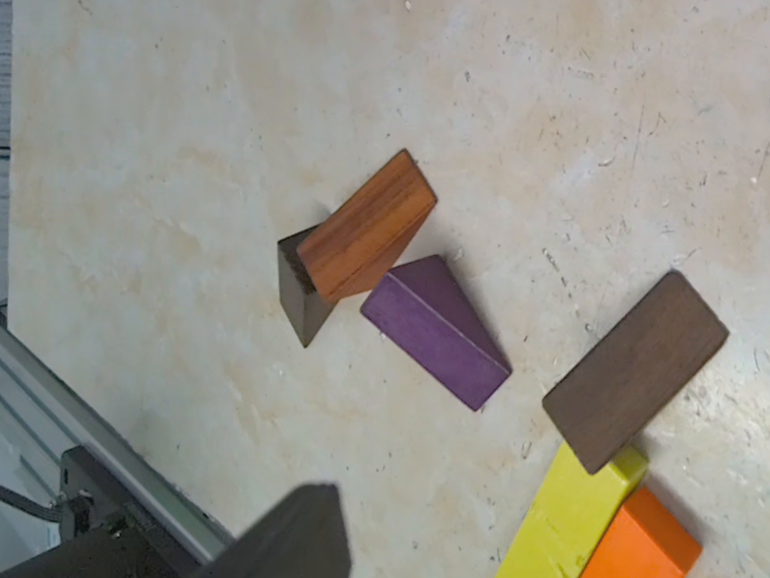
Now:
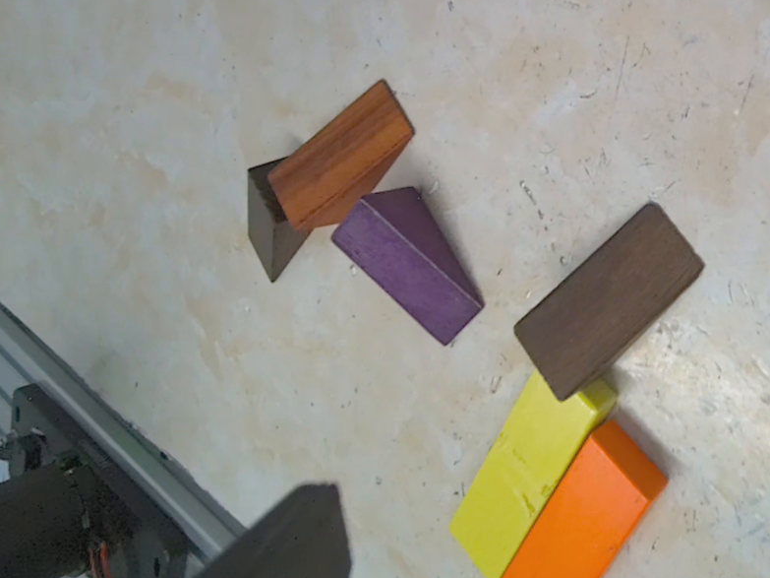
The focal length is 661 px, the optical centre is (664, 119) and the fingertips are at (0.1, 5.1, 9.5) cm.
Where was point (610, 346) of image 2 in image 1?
[638, 417]
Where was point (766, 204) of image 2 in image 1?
out of view
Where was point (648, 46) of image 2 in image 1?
[663, 115]
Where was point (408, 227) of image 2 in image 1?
[434, 299]
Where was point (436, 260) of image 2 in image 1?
[463, 329]
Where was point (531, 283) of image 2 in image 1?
[557, 349]
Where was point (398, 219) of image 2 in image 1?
[424, 291]
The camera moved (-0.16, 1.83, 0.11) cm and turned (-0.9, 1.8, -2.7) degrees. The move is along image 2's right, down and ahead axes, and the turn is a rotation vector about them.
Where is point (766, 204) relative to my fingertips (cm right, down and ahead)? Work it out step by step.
Match in image 1: out of view, so can't triangulate
Depth ≈ 21.0 cm
Right of the camera ≈ 3.3 cm
Down from the camera ≈ 2.5 cm
Offset = (right, down, depth) − fingertips = (3.3, 2.5, 21.0) − (0.1, 5.1, 9.5) = (3.2, -2.6, 11.5) cm
Between the fingers? no
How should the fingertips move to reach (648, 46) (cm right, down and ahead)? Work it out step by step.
Match in image 1: (663, 115)
Lens distortion: small, but non-square pixels can throw off triangulation
Depth ≈ 22.8 cm
Right of the camera ≈ -0.5 cm
Down from the camera ≈ -2.3 cm
Offset = (right, down, depth) − fingertips = (-0.5, -2.3, 22.8) − (0.1, 5.1, 9.5) = (-0.6, -7.4, 13.3) cm
Between the fingers? no
